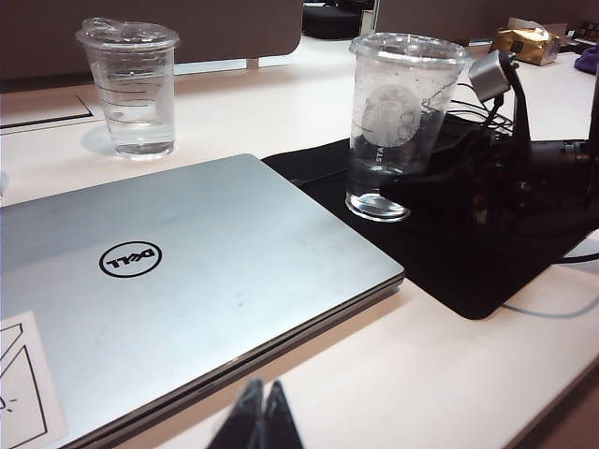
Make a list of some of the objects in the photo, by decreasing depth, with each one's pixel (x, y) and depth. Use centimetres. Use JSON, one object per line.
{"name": "gold tissue box", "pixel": [535, 46], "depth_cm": 100.9}
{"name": "clear plastic cup", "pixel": [131, 64], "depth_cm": 40.4}
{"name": "black mat", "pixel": [473, 276], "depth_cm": 34.2}
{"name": "clear plastic cup", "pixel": [404, 84], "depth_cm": 31.2}
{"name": "silver laptop", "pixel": [147, 296], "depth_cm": 27.1}

